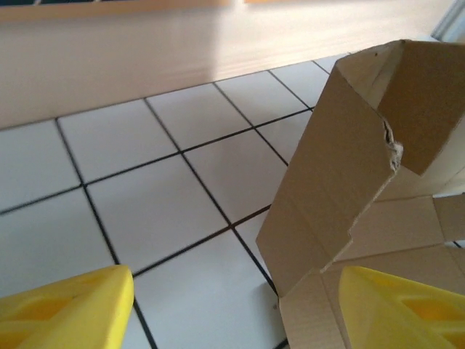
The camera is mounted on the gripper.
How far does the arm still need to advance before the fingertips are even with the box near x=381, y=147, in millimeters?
34 mm
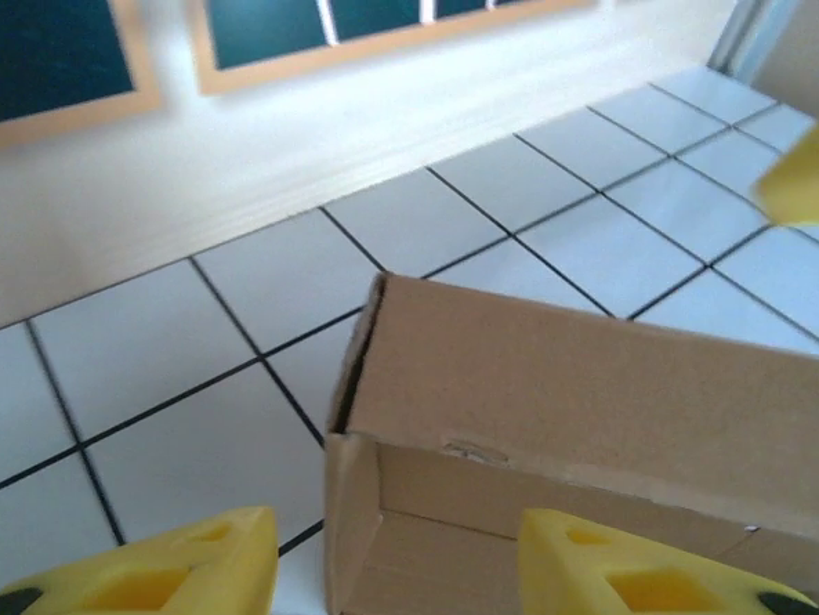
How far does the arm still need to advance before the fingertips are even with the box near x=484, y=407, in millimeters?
32 mm
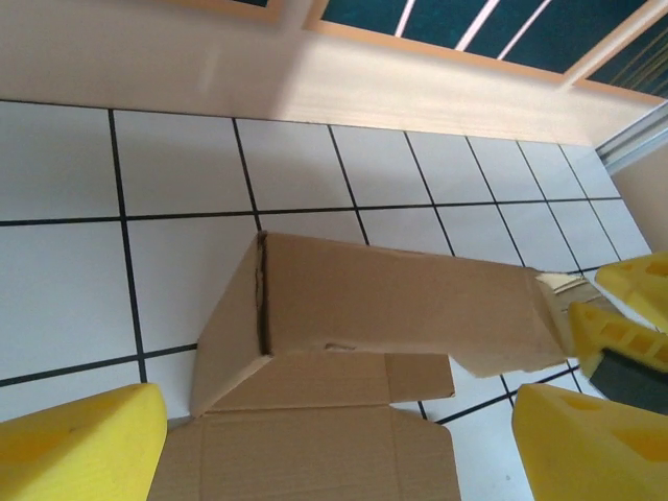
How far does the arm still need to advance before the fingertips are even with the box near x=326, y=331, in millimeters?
54 mm
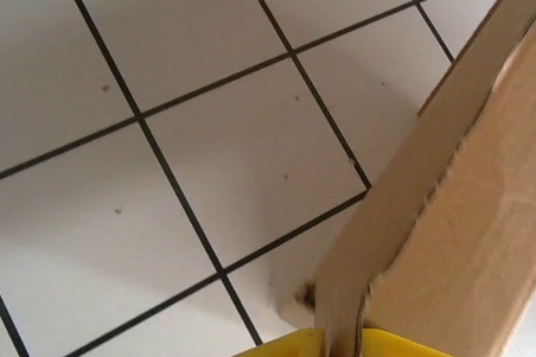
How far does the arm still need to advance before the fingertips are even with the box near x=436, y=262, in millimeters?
30 mm
